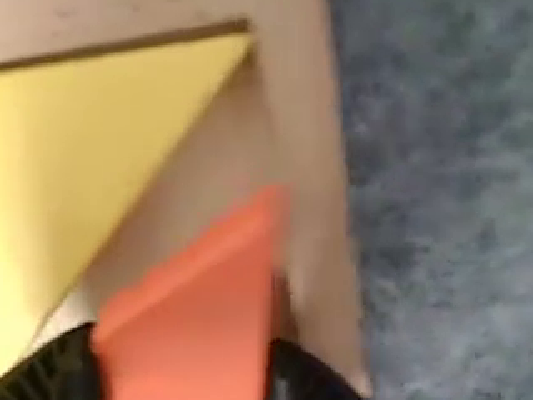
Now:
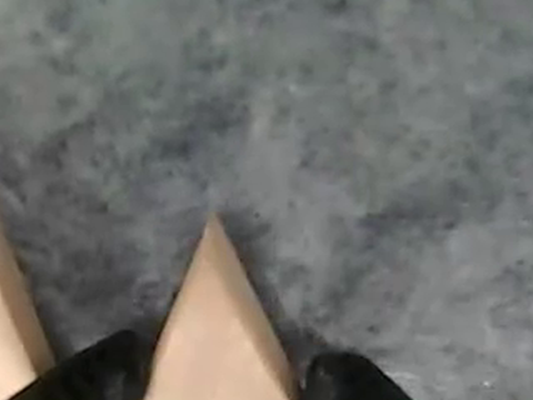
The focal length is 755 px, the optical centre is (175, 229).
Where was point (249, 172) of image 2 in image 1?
out of view
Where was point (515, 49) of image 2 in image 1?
out of view
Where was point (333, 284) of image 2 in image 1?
out of view
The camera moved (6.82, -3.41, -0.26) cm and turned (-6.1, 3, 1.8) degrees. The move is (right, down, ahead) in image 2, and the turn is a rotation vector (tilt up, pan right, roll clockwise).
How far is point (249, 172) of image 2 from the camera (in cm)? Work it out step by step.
In image 1: out of view, so can't triangulate
Estimated depth ≈ 11.0 cm
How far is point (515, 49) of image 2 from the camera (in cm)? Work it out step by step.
In image 1: out of view, so can't triangulate
Estimated depth ≈ 9.9 cm
